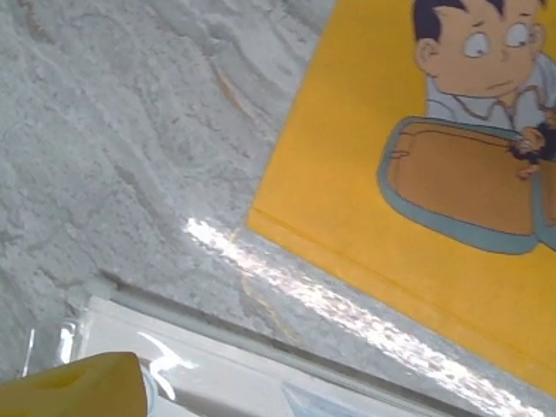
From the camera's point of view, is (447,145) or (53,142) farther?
(53,142)

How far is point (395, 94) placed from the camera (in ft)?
0.55

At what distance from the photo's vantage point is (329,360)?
0.671ft

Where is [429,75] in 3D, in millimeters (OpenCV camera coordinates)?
(46, -40, 161)

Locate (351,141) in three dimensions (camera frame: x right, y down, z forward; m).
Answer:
(0.023, -0.021, 0.174)

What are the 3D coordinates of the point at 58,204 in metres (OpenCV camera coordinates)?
(-0.091, -0.002, 0.245)

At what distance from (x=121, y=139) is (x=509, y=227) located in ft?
0.50

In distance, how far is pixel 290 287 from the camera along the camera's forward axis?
0.21 m

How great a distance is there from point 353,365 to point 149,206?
0.10 metres

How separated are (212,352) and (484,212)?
12.0 cm

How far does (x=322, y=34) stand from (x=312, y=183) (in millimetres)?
48

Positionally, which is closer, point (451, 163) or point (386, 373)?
point (451, 163)

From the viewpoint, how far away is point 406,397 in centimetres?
19.5

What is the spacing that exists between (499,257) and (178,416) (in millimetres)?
144

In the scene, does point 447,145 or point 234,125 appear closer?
point 447,145

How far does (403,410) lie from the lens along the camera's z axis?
195mm

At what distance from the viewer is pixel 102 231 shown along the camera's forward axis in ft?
0.78

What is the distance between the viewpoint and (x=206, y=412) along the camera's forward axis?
229 mm

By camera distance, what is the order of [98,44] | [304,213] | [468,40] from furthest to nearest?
[98,44], [304,213], [468,40]

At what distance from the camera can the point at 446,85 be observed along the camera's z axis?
0.16 m

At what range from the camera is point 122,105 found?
0.23 metres

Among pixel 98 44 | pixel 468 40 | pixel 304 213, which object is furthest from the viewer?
pixel 98 44
